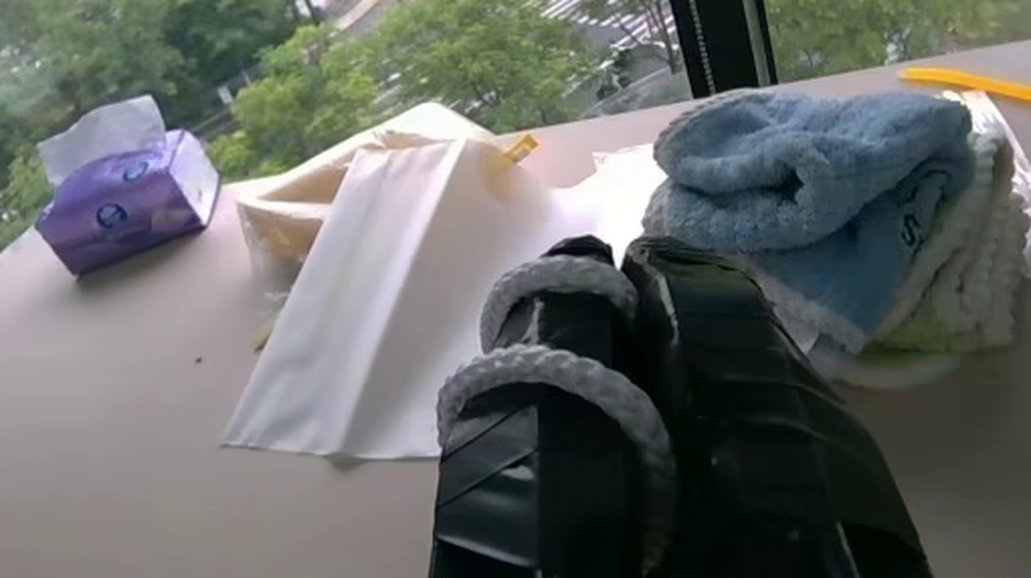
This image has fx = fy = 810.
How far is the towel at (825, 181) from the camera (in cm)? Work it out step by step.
Physical span ≈ 10.0 cm
Edges: (703, 105), (924, 243)
Span in pixels = √((924 − 703)² + (243 − 105)²) = 261 px
Distance from the camera = focal length × physical span ÷ span in pixels = 810 × 10.0 ÷ 261 = 31.0 cm
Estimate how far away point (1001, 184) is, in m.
0.303
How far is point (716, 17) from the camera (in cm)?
76.7
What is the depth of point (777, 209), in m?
0.301
